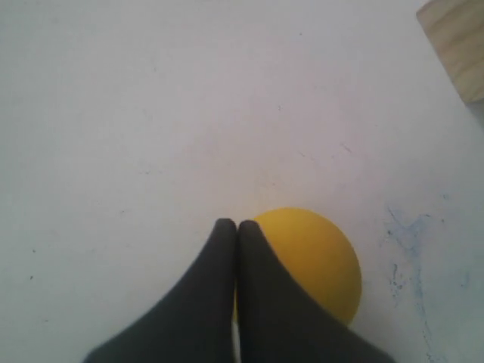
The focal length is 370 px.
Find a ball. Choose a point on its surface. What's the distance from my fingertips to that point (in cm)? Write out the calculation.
Where the fingertips would meet: at (239, 265), depth: about 12.0 cm
Ball: at (321, 261), depth: about 14.6 cm
Ahead = object depth - fingertip depth = 14.6 - 12.0 = 2.6 cm
Right of the fingertips: about 3.2 cm
Down from the fingertips: about 0.5 cm
Straight-line distance = sqrt(ahead^2 + right^2 + down^2) = sqrt(2.6^2 + 3.2^2 + 0.5^2) = 4.2 cm
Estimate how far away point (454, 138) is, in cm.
21.9
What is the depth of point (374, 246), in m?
0.207
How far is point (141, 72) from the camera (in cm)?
20.1
